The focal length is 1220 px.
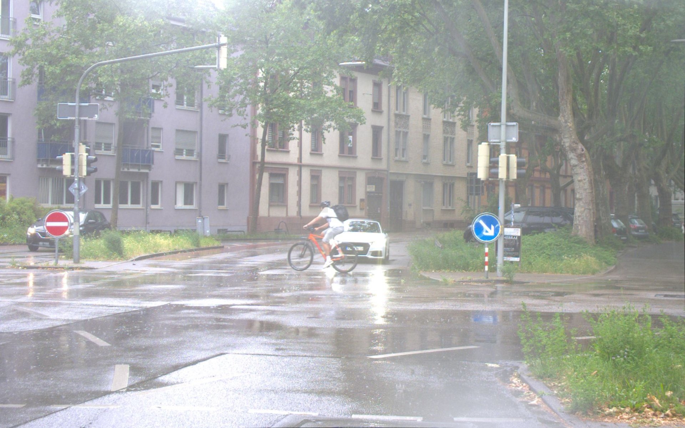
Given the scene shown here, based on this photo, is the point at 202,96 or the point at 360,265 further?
the point at 202,96

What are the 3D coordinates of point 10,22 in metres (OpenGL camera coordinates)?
(-15.08, 8.51, -55.84)

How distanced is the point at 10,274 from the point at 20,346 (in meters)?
1.72

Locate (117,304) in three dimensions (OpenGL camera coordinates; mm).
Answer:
(-5398, -2286, -29656)

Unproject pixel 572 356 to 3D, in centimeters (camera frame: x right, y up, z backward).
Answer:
(203, -127, -1065)

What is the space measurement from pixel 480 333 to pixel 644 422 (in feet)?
60.6

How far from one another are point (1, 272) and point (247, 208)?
140 ft

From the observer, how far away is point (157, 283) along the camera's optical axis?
29592mm

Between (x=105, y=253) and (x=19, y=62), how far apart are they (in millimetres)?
24333

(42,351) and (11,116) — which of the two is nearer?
(42,351)

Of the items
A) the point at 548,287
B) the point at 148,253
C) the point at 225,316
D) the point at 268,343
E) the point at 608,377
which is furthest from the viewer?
the point at 148,253

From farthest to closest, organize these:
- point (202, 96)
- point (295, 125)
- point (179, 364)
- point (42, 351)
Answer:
point (295, 125) → point (202, 96) → point (42, 351) → point (179, 364)

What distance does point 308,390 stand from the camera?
991 cm

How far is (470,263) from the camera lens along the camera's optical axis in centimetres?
3180

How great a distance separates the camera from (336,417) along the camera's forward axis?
8.66 metres

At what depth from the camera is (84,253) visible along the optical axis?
1365 inches

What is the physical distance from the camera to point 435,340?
1067 inches

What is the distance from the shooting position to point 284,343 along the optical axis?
1299cm

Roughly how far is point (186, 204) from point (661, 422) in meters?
59.2

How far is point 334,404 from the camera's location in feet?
30.3

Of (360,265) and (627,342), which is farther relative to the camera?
(360,265)

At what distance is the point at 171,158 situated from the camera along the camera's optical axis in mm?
65522

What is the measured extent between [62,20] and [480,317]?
3716 cm
